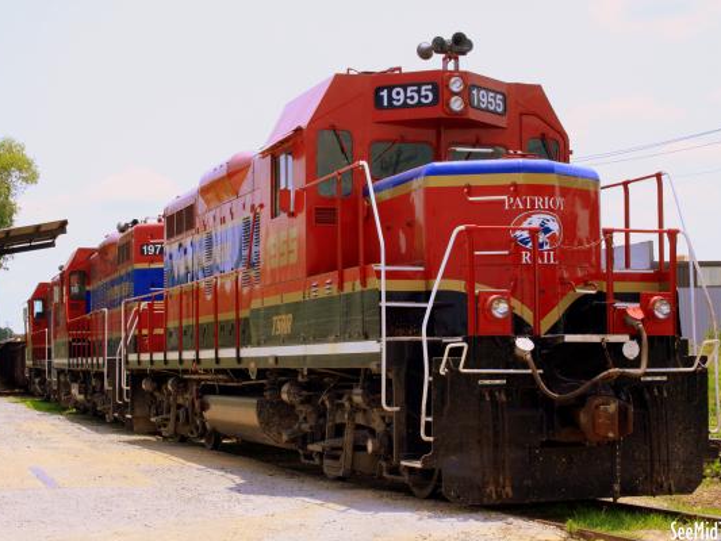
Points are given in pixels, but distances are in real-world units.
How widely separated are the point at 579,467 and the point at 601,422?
0.49 m

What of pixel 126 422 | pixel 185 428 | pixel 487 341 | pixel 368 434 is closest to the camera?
pixel 487 341

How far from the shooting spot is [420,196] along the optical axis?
9.92 metres

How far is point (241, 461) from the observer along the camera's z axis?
552 inches

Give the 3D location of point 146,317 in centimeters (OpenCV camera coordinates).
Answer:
(-356, 78, 1866)

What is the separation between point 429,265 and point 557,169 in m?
1.40

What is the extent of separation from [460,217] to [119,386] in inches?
492

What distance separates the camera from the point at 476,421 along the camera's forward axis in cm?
878

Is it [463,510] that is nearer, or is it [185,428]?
[463,510]

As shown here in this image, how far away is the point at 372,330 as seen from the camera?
31.1 feet

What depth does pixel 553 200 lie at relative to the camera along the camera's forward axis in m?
9.70

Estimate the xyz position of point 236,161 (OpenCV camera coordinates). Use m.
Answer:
(-1.58, -1.38, 14.17)

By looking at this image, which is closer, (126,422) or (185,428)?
(185,428)

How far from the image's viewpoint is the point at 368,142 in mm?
10867

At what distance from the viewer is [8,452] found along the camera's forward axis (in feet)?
49.8

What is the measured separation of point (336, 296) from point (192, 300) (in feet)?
20.0

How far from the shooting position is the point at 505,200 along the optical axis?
31.8ft

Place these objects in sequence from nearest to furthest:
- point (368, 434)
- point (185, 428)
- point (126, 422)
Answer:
point (368, 434)
point (185, 428)
point (126, 422)

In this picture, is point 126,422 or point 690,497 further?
point 126,422

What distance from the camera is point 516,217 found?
9.69 metres

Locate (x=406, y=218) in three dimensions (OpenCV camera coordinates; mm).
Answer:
(420, -475, 10201)

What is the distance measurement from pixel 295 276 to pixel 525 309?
8.94 feet

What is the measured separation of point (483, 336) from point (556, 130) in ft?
11.2
